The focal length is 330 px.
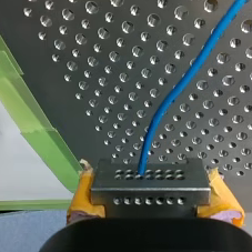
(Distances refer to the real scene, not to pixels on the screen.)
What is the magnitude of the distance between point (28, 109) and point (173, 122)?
145 millimetres

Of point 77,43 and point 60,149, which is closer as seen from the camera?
point 77,43

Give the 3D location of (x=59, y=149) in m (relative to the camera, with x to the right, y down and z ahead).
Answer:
(-0.073, 0.026, 0.369)

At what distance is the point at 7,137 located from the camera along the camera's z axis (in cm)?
38.0

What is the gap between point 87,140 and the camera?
347 millimetres

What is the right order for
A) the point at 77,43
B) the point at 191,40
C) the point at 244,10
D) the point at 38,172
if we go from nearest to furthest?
1. the point at 244,10
2. the point at 191,40
3. the point at 77,43
4. the point at 38,172

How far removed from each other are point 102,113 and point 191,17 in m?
0.125

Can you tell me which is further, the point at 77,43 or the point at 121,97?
the point at 121,97

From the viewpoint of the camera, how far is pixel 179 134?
1.005 feet

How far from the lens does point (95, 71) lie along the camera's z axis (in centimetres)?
28.0

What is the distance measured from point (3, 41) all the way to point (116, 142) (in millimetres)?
135

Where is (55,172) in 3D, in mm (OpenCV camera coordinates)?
(-85, 56, 405)

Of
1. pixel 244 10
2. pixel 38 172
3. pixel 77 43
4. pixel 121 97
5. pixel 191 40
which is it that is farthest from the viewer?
pixel 38 172

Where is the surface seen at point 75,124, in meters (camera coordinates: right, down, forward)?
(-0.050, -0.001, 0.334)

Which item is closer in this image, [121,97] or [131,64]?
[131,64]

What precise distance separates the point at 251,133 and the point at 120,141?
12.5cm

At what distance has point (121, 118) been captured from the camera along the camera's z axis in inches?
12.34

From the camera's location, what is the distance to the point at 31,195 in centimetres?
46.6

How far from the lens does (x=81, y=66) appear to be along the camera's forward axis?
28.0 centimetres

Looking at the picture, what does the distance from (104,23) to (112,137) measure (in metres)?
0.121

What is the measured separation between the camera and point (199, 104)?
0.905 ft

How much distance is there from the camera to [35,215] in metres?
0.507

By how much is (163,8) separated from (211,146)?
0.456 ft
